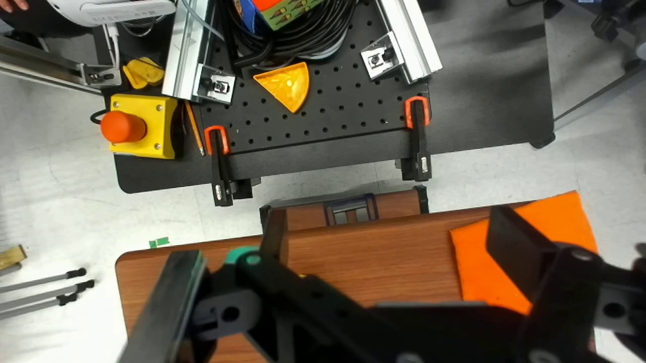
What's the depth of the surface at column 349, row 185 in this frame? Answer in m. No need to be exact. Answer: 1.18 m
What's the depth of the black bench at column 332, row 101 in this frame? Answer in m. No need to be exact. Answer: 0.48 m
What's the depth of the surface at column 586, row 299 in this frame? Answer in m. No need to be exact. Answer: 0.09 m
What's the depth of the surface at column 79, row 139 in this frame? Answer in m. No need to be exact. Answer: 1.24 m
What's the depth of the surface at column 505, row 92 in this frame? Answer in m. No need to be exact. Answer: 0.47 m
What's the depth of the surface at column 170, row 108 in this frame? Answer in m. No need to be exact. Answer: 0.47 m
